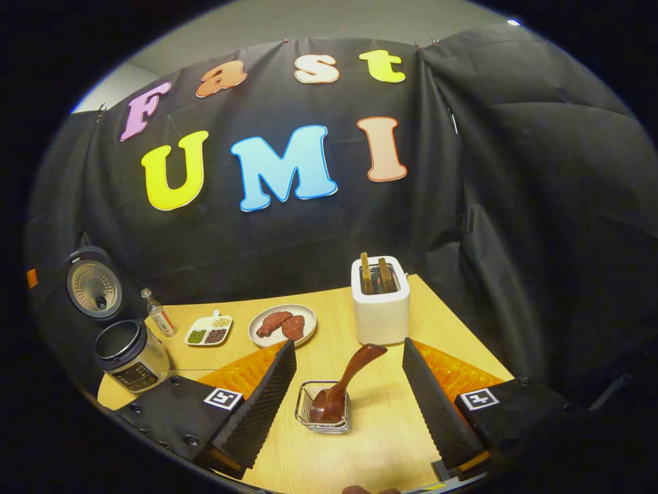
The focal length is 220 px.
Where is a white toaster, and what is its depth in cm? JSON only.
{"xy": [381, 298], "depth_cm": 43.6}
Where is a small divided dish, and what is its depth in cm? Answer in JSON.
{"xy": [210, 331], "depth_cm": 56.2}
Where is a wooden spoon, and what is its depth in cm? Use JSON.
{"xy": [343, 385], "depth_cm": 28.0}
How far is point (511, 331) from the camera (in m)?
0.655
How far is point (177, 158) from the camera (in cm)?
60.9
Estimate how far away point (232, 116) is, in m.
0.626
